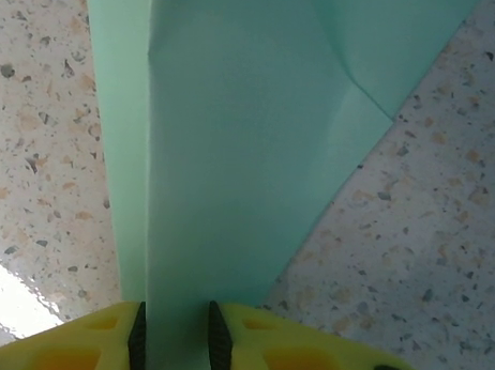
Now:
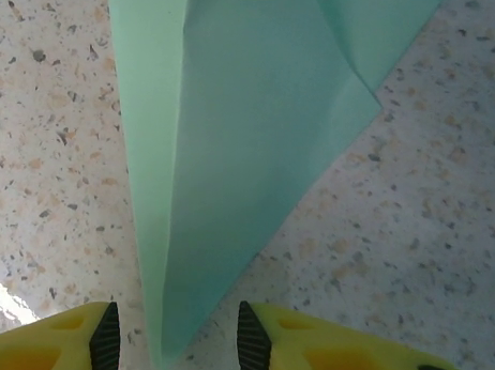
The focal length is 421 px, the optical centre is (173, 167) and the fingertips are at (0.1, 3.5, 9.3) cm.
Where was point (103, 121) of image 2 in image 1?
[78, 147]
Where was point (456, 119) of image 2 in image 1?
[479, 154]
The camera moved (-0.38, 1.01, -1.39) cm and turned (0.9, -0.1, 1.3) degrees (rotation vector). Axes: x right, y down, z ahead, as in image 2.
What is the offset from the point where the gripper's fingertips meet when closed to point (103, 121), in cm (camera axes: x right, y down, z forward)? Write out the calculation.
Same point in image 1: (78, 147)
Lens distortion: small
With the camera's turn undone = (78, 147) rotated by (-0.9, 0.1, -1.3) degrees = (78, 156)
Shift in y = 156 − 121 = 35 px
Pixels from centre = 156 − 167 = -11 px
Depth = (focal length × move down − pixels from centre × move ahead) / shift = (421 × 1.01 − (-11) × (-1.39)) / 35 = (425.21 − 15.29) / 35 = 409.92 / 35 = 11.7 cm
Right of the camera = (x − centre x) × depth / focal length = (103 − 173) × 11.7 / 421 = -1.9 cm
Down from the camera = (y − centre y) × depth / focal length = (121 − 167) × 11.7 / 421 = -1.3 cm
From the fingertips = (right, down, depth) − fingertips = (-1.9, -1.3, 11.7) − (0.1, 3.5, 9.3) = (-2.0, -4.8, 2.4) cm
Between the fingers? no
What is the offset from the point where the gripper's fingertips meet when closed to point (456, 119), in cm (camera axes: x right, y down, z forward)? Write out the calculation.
Same point in image 1: (479, 154)
Lens distortion: small
With the camera's turn undone = (479, 154) rotated by (-0.9, 0.1, -1.3) degrees = (480, 154)
Shift in y = 154 − 119 = 35 px
Pixels from centre = 154 − 167 = -13 px
Depth = (focal length × move down − pixels from centre × move ahead) / shift = (421 × 1.01 − (-13) × (-1.39)) / 35 = (425.21 − 18.07) / 35 = 407.14 / 35 = 11.6 cm
Right of the camera = (x − centre x) × depth / focal length = (456 − 173) × 11.6 / 421 = 7.8 cm
Down from the camera = (y − centre y) × depth / focal length = (119 − 167) × 11.6 / 421 = -1.3 cm
From the fingertips = (right, down, depth) − fingertips = (7.8, -1.3, 11.6) − (0.1, 3.5, 9.3) = (7.7, -4.8, 2.3) cm
Between the fingers? no
